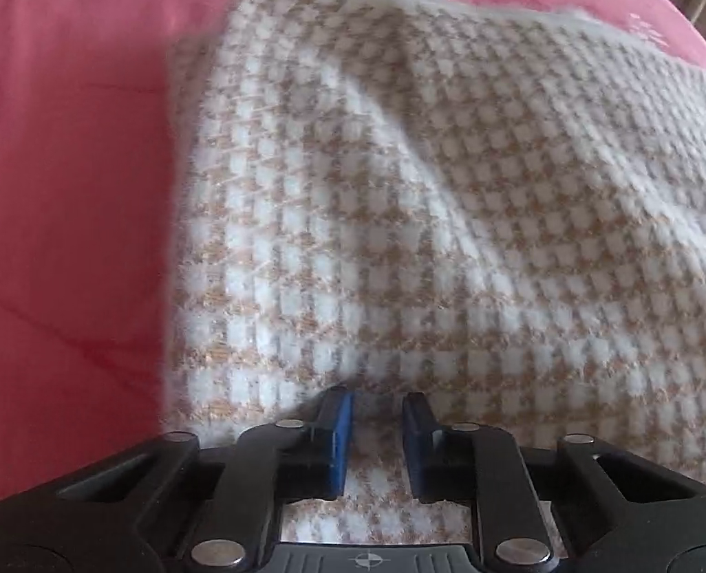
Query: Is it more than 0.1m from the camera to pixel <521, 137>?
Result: yes
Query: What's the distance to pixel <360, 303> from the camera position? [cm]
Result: approximately 15.2cm
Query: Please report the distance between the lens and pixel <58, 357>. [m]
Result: approximately 0.164m
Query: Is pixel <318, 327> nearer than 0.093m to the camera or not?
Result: no
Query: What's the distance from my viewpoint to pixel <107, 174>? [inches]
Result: approximately 8.2in
